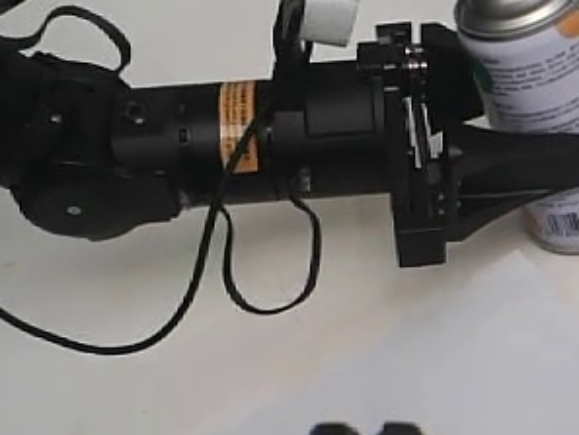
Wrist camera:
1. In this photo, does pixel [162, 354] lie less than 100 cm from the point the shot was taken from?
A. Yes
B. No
A
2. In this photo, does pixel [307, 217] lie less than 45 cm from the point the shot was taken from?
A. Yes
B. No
B
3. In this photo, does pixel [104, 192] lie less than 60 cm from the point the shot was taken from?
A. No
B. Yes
B
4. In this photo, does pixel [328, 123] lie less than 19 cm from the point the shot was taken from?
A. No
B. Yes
A
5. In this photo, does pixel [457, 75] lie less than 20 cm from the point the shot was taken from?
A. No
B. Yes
A
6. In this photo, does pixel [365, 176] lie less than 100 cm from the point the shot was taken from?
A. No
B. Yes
B
